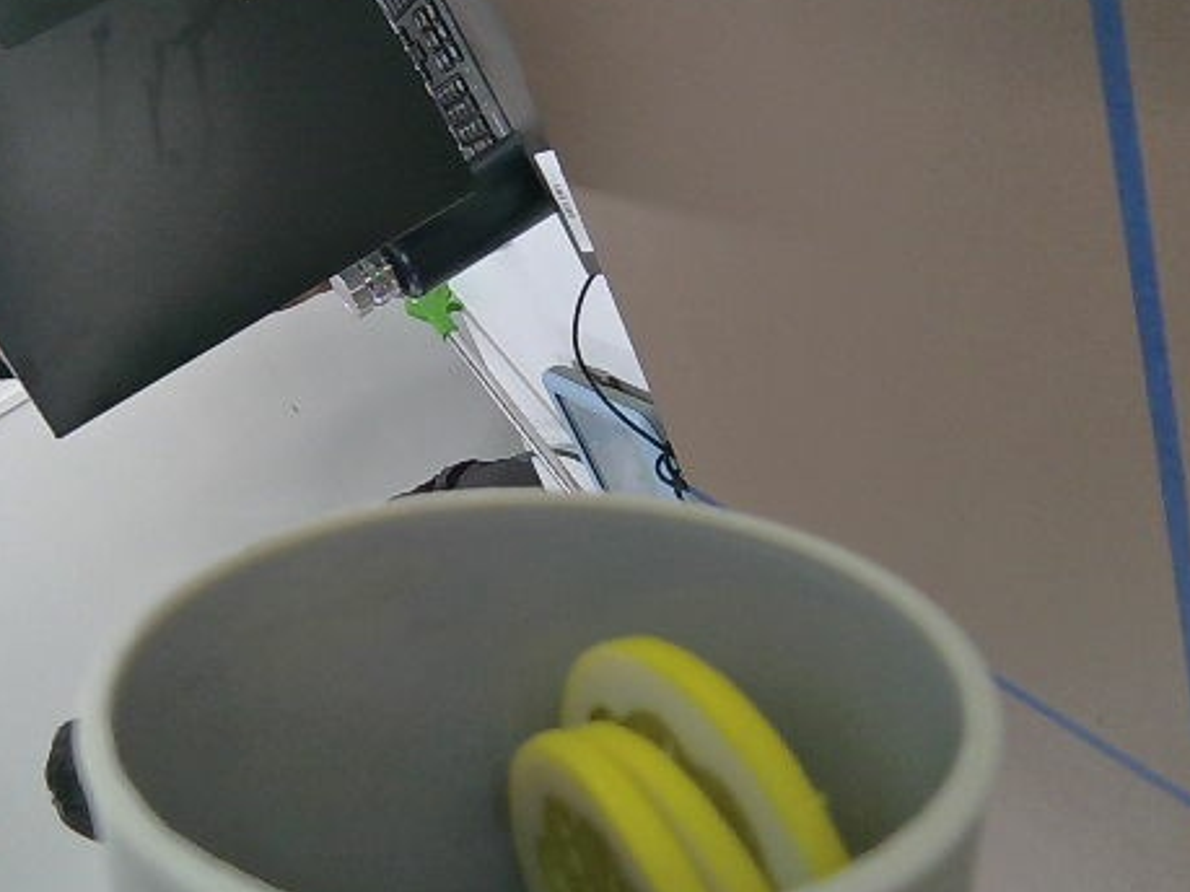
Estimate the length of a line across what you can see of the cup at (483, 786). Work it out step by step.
True size ≈ 7.7 cm
Edge pixels: (89, 786), (989, 786)
Apparent size = 989 − 89 = 900 px
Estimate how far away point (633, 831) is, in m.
0.116
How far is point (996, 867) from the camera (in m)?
0.778
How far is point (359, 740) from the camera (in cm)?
14.4
